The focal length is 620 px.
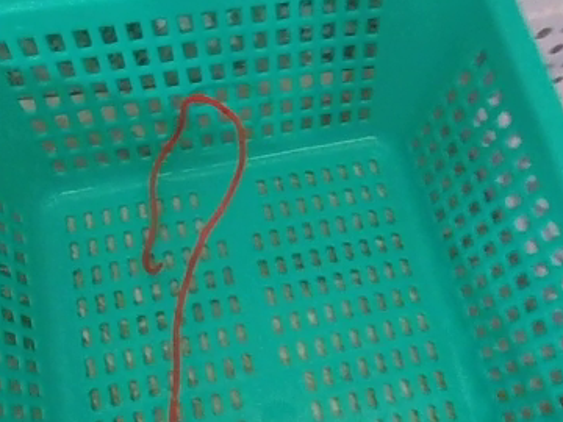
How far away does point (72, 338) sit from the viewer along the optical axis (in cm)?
29.6

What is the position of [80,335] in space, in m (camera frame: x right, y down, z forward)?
(-0.095, 0.060, 0.297)

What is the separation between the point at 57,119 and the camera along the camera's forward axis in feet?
0.97

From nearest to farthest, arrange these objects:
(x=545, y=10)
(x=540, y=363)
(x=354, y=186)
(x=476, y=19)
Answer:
1. (x=540, y=363)
2. (x=476, y=19)
3. (x=545, y=10)
4. (x=354, y=186)

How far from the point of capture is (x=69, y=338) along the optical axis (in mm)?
296

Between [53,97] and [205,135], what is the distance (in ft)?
0.24

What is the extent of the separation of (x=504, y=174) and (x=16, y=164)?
22.1 centimetres

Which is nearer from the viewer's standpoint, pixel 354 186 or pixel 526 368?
pixel 526 368

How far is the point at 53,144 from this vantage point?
30.6 cm

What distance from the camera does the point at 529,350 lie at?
249 mm

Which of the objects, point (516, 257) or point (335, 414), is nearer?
point (516, 257)

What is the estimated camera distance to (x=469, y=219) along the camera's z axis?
28.2 cm

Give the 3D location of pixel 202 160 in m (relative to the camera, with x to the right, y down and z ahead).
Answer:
(-0.041, -0.026, 0.331)

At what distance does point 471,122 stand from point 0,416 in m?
0.23

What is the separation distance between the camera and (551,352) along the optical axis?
24.1 cm

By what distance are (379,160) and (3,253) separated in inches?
7.55

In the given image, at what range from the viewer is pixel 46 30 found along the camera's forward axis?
0.26 meters
